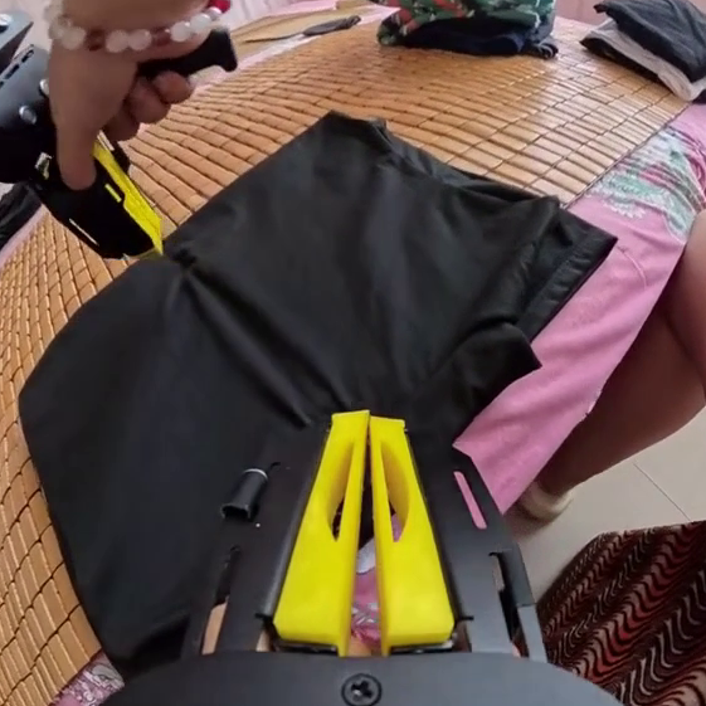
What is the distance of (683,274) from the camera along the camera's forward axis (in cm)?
32.9

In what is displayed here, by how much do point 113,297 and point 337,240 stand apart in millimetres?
279

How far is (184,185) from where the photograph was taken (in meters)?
0.543

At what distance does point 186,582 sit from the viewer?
21.6cm

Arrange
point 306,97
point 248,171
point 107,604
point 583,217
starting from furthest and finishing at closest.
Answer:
point 306,97, point 248,171, point 583,217, point 107,604

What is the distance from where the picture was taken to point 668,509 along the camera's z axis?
0.644 m

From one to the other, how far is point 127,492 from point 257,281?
22.9cm

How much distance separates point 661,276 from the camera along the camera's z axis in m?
0.308

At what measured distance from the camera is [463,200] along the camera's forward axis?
33.0cm

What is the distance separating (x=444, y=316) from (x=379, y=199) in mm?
167

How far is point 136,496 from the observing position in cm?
25.8

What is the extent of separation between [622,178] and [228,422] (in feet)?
1.747

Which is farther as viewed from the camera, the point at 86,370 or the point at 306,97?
the point at 306,97

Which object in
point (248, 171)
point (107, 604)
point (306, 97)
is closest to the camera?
point (107, 604)

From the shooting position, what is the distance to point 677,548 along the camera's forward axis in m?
0.301

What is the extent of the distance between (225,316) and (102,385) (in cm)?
15.7

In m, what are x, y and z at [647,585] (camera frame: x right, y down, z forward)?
(0.411, 0.306, 0.309)

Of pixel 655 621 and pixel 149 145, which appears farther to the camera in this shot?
pixel 149 145

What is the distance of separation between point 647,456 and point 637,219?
30.38 inches

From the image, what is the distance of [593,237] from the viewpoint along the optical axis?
290 mm

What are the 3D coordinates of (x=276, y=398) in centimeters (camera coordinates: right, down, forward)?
(-6.1, 3.5, 27.6)

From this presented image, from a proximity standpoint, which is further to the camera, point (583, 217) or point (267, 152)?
point (267, 152)

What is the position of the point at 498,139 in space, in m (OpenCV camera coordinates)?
(0.187, -0.294, 0.411)
